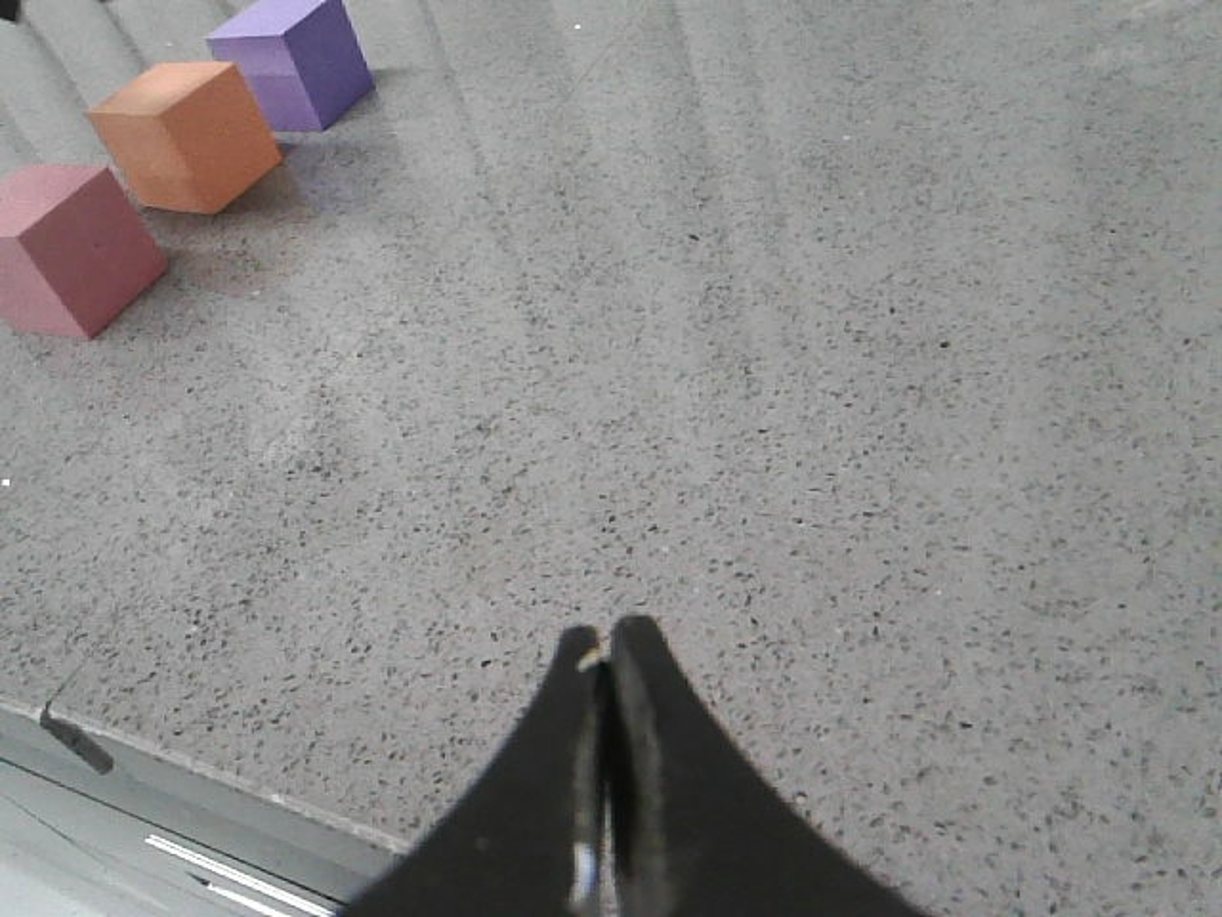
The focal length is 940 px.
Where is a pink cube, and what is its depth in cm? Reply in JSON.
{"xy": [79, 249], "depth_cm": 44.4}
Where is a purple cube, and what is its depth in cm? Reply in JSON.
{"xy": [294, 48], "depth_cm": 54.7}
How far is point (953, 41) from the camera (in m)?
0.492
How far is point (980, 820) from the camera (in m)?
0.219
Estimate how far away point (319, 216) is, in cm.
50.0
